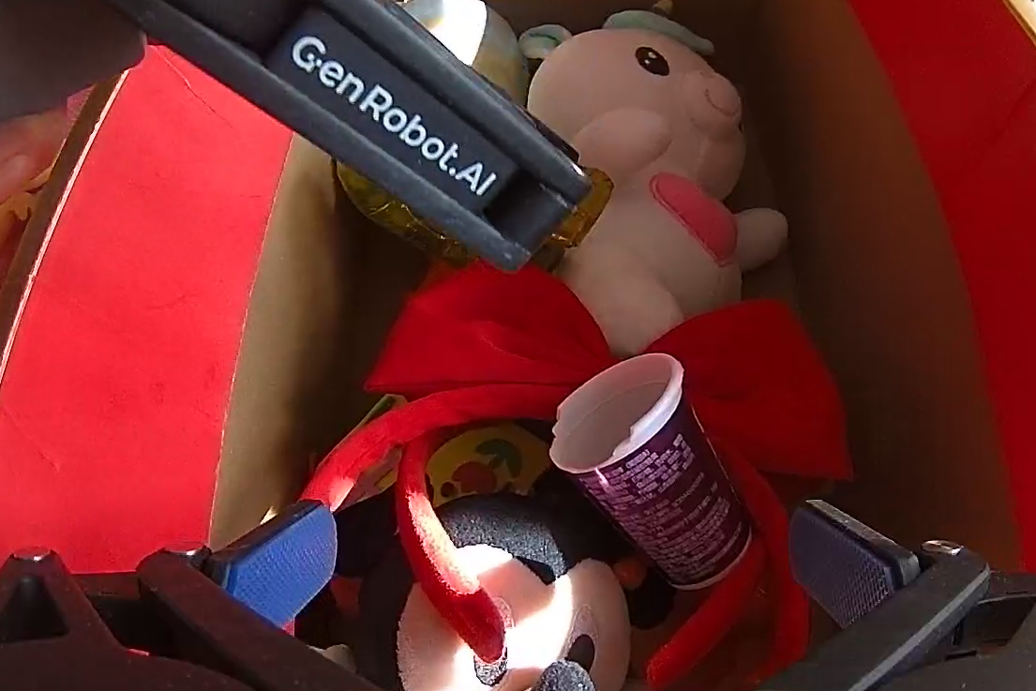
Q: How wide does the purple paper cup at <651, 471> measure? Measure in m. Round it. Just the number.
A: 0.04
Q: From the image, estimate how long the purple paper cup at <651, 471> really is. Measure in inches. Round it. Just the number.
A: 3
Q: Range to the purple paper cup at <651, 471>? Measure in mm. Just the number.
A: 188
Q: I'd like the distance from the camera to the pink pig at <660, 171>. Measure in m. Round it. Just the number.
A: 0.32
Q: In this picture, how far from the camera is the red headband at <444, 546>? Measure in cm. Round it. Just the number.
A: 19
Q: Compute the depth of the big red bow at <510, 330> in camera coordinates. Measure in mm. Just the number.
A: 252
